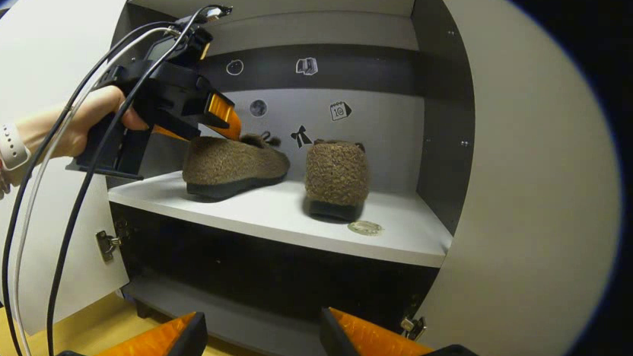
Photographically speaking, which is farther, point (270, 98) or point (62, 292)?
point (270, 98)

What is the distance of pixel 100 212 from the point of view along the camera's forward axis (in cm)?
26.3

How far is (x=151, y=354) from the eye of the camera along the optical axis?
5.9 centimetres

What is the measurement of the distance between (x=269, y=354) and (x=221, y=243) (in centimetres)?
34.0

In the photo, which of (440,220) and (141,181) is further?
(141,181)

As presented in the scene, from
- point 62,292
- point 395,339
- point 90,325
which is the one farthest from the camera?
point 90,325

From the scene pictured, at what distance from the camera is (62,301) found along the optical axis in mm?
160

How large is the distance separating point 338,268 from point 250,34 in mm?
620

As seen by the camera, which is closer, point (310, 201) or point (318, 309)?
point (310, 201)

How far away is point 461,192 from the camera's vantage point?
23.7cm

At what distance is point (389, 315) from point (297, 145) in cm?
39.0

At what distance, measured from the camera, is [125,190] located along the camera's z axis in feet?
0.974

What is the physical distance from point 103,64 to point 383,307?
2.140 feet

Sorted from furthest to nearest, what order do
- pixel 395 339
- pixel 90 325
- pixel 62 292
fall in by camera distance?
pixel 90 325 > pixel 62 292 > pixel 395 339

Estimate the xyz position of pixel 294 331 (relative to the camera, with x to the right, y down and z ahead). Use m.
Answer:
(-0.018, 0.244, 0.281)

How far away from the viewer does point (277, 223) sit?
0.231 m

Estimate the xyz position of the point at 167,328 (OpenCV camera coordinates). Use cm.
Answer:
(-7.5, 9.1, 8.7)

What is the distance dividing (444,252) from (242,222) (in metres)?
0.201

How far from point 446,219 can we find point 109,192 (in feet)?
1.598

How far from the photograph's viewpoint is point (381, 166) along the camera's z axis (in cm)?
46.7

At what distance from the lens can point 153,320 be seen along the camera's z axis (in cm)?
34.4

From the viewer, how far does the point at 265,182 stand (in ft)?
1.227

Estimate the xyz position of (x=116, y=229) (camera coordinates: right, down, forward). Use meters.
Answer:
(-0.331, 0.090, 0.296)
